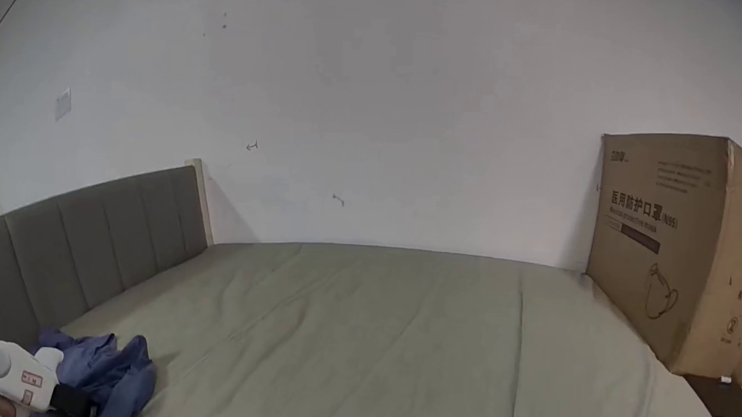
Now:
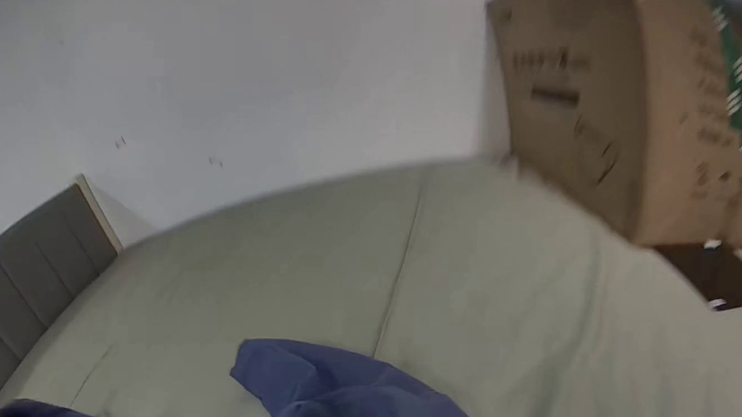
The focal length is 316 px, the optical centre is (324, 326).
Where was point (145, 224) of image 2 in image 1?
[247, 230]
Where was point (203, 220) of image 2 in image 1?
[311, 248]
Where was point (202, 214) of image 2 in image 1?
[306, 241]
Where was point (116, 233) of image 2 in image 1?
[211, 227]
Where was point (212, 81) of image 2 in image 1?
[361, 128]
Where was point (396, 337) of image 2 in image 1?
[524, 398]
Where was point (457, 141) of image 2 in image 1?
[547, 250]
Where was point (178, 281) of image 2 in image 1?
[304, 297]
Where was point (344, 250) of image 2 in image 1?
[469, 321]
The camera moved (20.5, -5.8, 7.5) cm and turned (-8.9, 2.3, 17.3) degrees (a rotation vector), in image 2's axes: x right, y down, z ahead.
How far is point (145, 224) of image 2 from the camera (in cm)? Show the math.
Match in image 1: (247, 230)
Lens distortion: too large to triangulate
Estimated depth ≈ 109.1 cm
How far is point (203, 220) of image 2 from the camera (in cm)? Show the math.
Match in image 1: (311, 248)
Lens distortion: too large to triangulate
Estimated depth ≈ 96.5 cm
